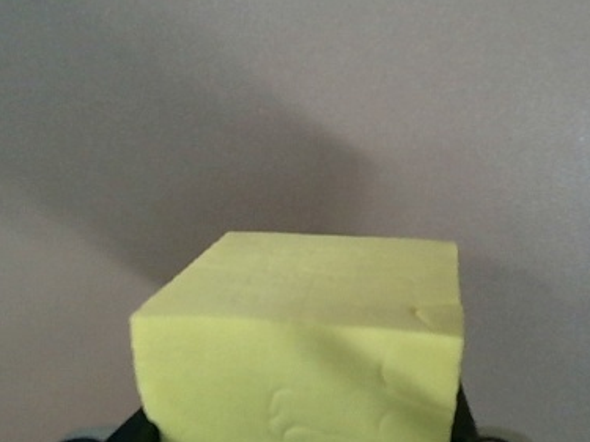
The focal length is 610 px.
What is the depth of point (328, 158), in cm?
21.7
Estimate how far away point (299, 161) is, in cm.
21.8
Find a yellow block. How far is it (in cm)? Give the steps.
Location: (298, 356)
Endpoints: (140, 392), (455, 392)
Size in pixels = 455 - 140 = 315 px
Physical size ≈ 6.2 cm
Depth = focal length × physical size / size in pixels = 610 × 6.2 / 315 = 12.0 cm
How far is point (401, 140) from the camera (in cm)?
21.3
